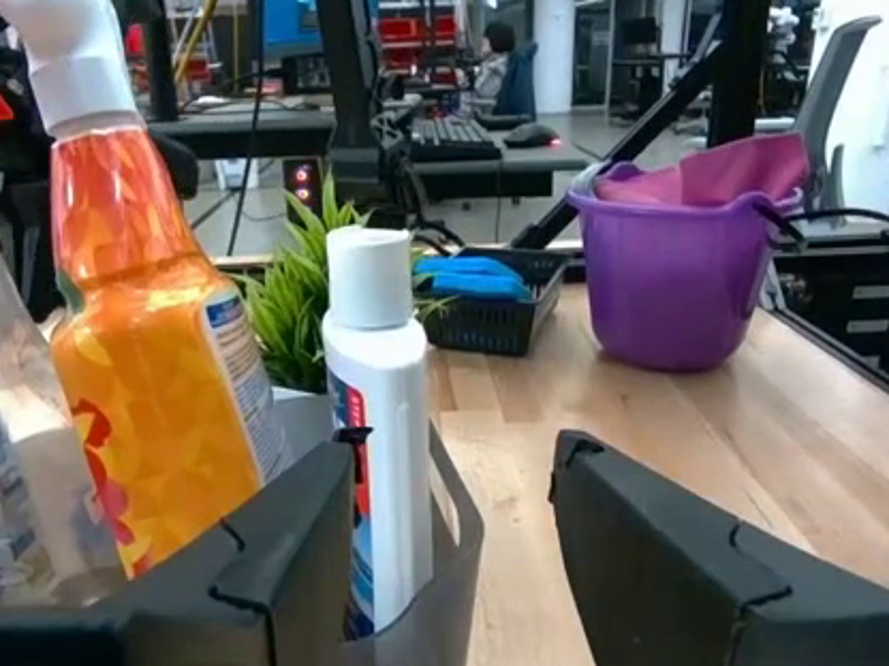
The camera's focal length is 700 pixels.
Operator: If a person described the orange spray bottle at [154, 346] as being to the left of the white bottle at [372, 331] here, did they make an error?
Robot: no
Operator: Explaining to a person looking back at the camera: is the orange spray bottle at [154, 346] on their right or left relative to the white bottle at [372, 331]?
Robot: right
